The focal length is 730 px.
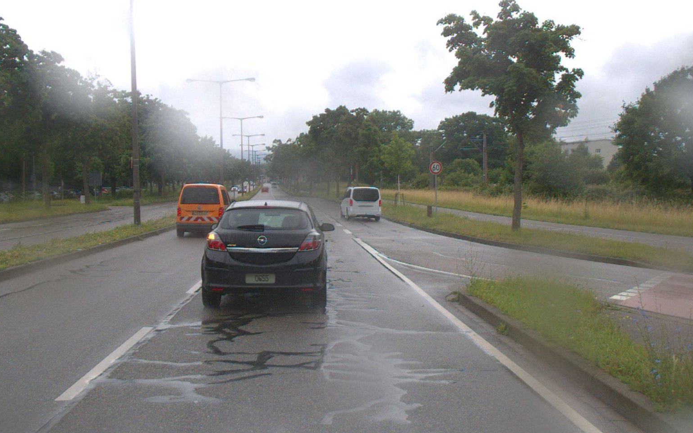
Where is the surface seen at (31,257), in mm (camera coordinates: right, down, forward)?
(-6319, 787, 14469)

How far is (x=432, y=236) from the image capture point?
92.9 feet

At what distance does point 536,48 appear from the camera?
82.7ft

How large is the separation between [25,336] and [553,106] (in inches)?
828

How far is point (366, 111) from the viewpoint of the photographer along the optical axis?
72871mm

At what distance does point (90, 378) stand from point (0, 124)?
44457mm

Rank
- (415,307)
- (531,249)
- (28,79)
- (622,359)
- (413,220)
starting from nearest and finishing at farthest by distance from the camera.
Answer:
(622,359)
(415,307)
(531,249)
(413,220)
(28,79)

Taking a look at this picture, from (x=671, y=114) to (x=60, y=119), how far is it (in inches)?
1783

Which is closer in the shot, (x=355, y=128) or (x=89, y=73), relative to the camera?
(x=89, y=73)

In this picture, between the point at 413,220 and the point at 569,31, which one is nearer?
the point at 569,31

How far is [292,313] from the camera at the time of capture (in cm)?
903

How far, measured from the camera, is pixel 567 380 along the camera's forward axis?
20.5 ft

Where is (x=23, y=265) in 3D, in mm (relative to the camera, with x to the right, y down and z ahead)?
(-6092, 882, 13587)

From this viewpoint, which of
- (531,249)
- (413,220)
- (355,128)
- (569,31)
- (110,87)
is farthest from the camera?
(355,128)

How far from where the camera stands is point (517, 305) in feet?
29.3

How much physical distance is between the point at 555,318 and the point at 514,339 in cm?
48

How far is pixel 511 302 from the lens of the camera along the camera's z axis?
30.7 ft

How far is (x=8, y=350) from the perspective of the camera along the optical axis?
7024 millimetres

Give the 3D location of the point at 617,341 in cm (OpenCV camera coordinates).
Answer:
(244, 107, 665)

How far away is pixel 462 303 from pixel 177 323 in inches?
167

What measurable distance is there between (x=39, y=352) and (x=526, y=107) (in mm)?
22603

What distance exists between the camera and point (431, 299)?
10.7 metres

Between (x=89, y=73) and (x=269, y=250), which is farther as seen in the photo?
(x=89, y=73)
